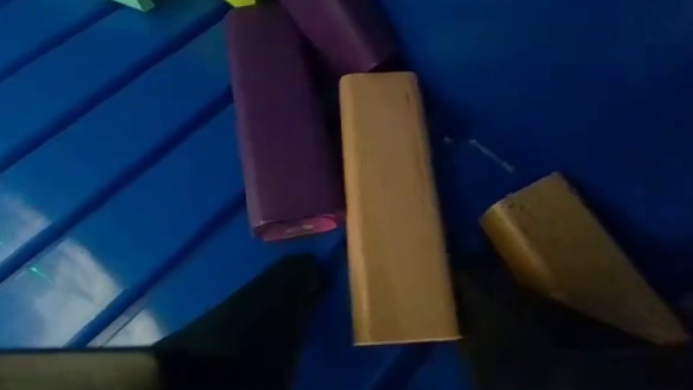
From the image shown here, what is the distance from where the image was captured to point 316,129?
0.348 ft

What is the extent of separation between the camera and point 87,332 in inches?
4.00

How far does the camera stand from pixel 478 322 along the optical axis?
0.270ft

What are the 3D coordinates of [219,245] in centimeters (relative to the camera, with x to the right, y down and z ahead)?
(-3.6, 1.4, 10.7)

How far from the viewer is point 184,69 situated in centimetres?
12.4

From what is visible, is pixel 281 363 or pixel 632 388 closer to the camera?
pixel 632 388

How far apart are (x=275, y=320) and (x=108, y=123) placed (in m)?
0.092

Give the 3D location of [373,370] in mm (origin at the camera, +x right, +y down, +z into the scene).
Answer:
(7, 45, 97)

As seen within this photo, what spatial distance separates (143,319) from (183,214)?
3.0 centimetres

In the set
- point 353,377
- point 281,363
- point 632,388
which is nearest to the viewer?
point 632,388

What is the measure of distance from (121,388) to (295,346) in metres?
0.055

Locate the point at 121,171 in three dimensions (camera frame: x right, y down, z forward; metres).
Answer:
(-0.068, -0.007, 0.115)

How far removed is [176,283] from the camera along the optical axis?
104 mm

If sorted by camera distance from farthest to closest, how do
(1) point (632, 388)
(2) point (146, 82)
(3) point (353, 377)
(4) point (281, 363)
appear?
(2) point (146, 82), (3) point (353, 377), (4) point (281, 363), (1) point (632, 388)

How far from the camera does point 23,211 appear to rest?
0.112 m

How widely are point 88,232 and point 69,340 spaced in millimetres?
30

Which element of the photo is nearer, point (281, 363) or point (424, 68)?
point (281, 363)

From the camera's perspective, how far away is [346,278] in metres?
0.104

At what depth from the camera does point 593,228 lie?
3.58 inches

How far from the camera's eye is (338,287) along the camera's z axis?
10.3 centimetres

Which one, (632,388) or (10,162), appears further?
(10,162)

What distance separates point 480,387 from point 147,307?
8.6 cm

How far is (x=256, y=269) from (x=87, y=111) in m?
0.077
